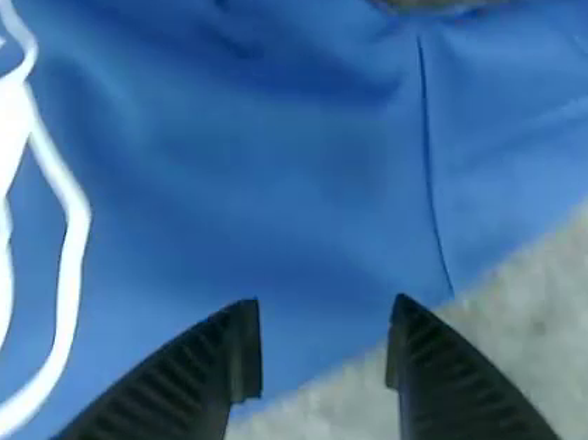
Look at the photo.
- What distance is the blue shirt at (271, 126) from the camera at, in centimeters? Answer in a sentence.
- The blue shirt at (271, 126) sits 16.0 cm from the camera.
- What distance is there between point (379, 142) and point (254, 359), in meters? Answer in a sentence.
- In the real scene, point (379, 142) and point (254, 359) are separated by 0.066 m, point to point.
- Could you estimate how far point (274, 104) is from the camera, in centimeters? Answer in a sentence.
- Point (274, 104) lies at roughly 15.8 cm from the camera.
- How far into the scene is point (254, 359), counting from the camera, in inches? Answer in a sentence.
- Seen from the camera, point (254, 359) lies at a depth of 4.9 in.
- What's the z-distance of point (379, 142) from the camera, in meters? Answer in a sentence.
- Relative to the camera, point (379, 142) sits at a depth of 0.160 m.
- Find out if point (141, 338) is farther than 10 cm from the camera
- yep
